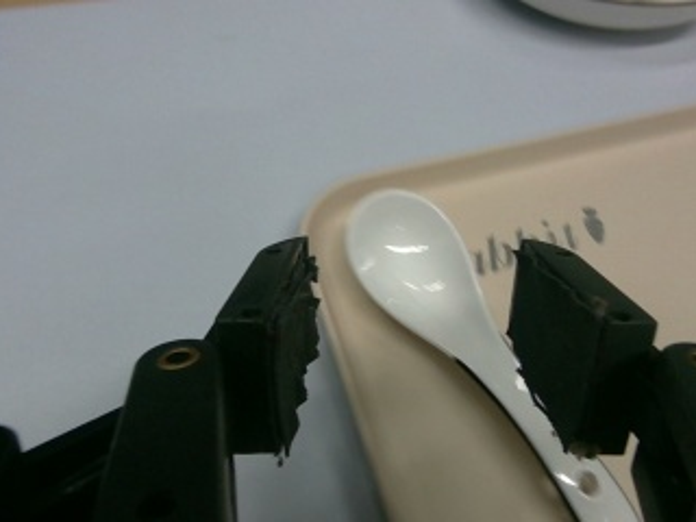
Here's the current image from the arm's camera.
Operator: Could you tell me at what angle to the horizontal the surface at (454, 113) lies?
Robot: 0 deg
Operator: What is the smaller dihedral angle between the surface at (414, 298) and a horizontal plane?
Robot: 5 deg
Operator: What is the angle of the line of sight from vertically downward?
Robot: 37 deg
